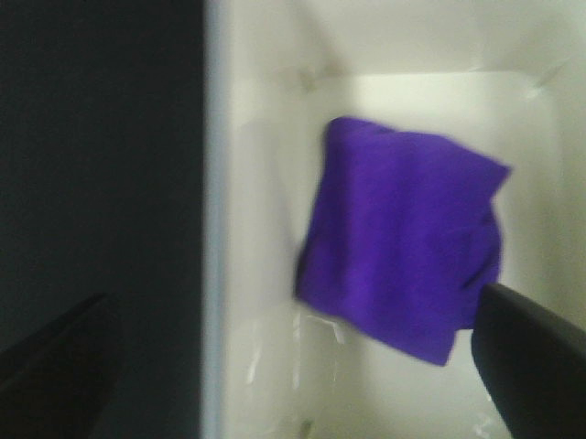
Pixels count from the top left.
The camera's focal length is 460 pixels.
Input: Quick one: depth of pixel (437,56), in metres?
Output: 0.383 metres.
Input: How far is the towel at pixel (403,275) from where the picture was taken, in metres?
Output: 0.347 metres.
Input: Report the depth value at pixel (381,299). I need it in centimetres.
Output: 34.6 centimetres.
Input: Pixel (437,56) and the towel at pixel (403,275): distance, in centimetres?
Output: 18.4 centimetres.
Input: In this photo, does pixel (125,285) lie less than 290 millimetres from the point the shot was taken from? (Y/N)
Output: N.
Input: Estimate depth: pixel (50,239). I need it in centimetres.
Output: 42.4 centimetres.
